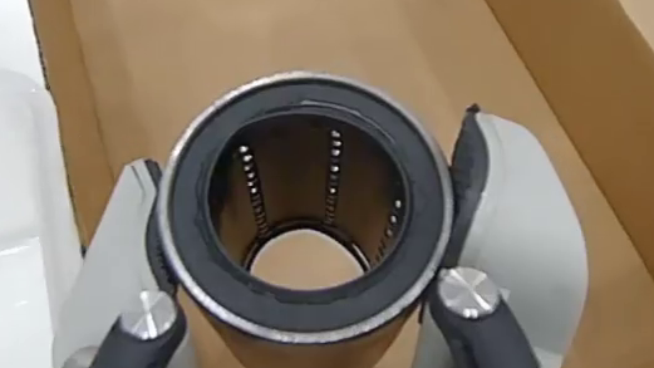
Operator: Would the metal sleeve go between two walls 6.5 cm apart? (yes/no)
Robot: yes
